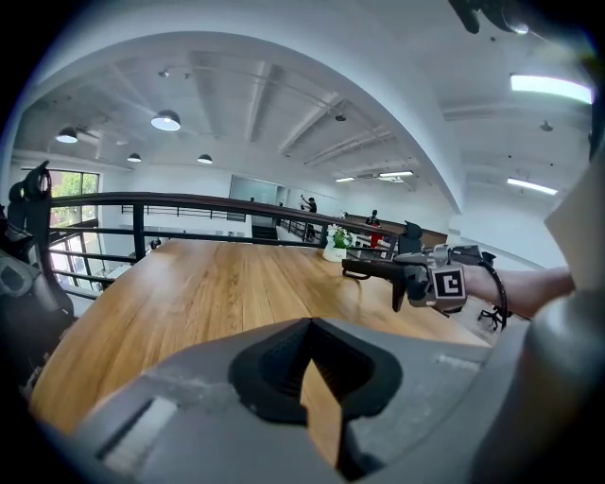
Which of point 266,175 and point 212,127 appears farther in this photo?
point 266,175

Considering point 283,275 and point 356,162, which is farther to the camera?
point 356,162

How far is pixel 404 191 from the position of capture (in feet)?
13.869

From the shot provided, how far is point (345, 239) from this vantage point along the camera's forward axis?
711 millimetres

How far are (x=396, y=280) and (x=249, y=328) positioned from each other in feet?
1.045

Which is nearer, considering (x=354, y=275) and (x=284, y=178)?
(x=354, y=275)

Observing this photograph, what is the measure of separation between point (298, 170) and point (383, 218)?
3746 millimetres

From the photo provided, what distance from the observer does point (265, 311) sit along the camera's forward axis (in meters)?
0.307

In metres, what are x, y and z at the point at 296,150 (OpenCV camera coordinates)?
(-0.286, -3.401, 4.598)

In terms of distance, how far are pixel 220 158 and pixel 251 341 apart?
5.846m

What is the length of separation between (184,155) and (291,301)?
6.008 meters

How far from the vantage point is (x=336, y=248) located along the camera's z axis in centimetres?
72.4

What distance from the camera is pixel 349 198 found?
5.682 m

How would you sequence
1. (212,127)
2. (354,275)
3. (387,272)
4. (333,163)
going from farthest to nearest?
(333,163) > (212,127) > (354,275) > (387,272)

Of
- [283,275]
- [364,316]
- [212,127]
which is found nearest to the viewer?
[364,316]

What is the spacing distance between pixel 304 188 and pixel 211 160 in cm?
360.5

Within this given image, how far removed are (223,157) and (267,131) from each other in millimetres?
1787

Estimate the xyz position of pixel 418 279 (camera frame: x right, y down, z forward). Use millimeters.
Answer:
(240, 72, 250)

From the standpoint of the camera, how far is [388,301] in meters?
0.442

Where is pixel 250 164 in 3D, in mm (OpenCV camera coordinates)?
(-1939, -2952, 4616)

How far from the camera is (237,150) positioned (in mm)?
4251

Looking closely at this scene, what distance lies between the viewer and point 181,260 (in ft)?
1.370

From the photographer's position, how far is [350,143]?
3.327 meters
